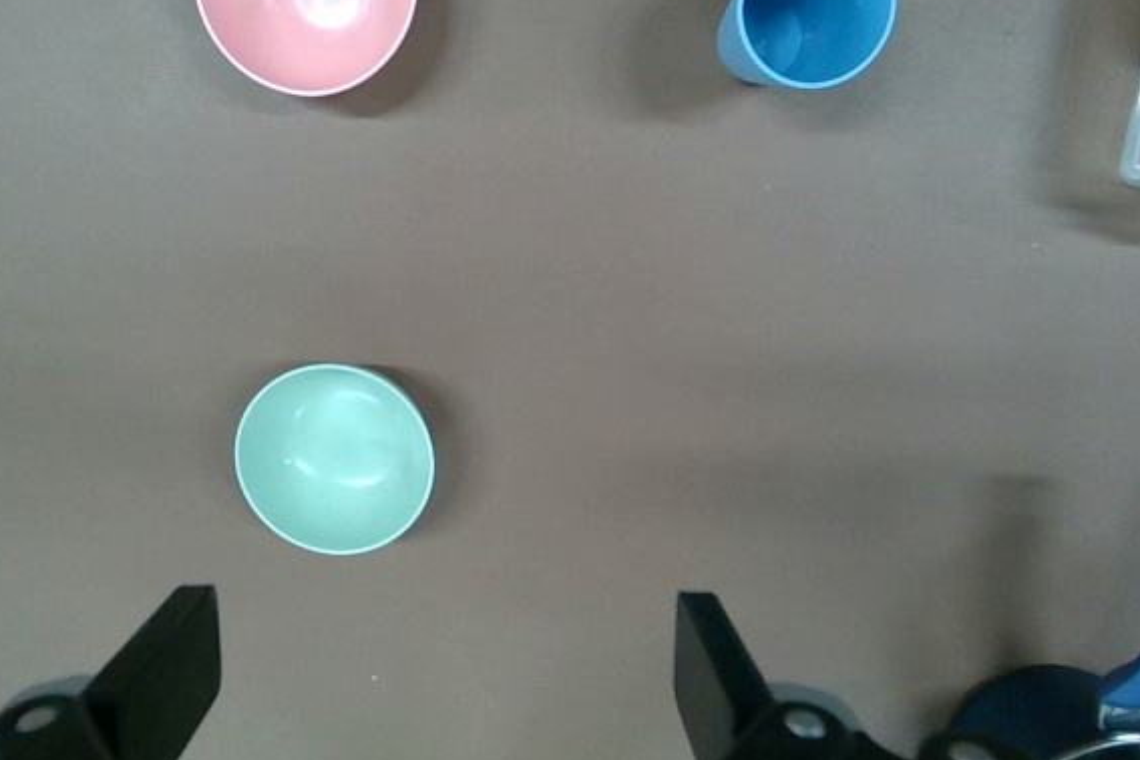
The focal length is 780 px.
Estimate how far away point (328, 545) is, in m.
0.536
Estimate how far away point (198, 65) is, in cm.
52.6
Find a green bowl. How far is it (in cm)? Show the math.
Pixel: (332, 451)
Endpoints: (236, 459), (433, 459)
Apparent size = 433 − 236 = 197 px
Physical size ≈ 13.4 cm
Distance = focal length × physical size ÷ apparent size = 780 × 13.4 ÷ 197 = 53.1 cm
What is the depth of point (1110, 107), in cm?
50.7
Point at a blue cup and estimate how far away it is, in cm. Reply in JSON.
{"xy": [807, 21], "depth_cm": 49.1}
